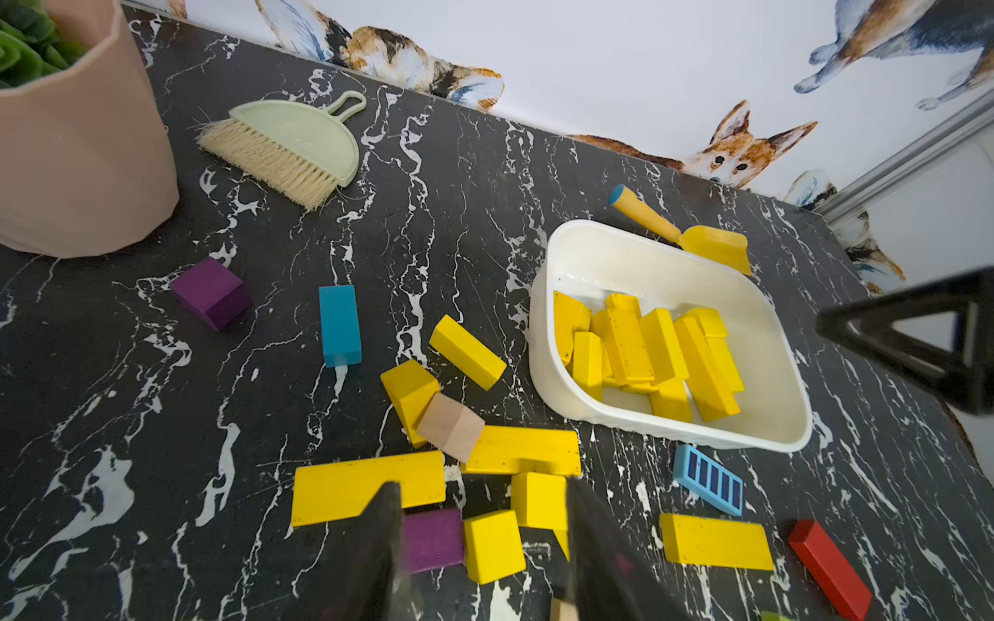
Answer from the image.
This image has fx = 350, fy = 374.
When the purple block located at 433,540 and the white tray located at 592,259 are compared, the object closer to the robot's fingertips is the purple block.
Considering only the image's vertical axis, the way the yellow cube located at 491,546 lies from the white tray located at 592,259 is down.
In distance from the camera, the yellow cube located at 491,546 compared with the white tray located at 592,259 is closer.
